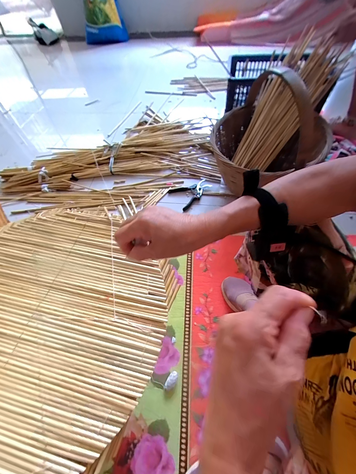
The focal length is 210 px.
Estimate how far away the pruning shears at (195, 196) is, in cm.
100.4
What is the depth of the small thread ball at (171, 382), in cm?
58.5
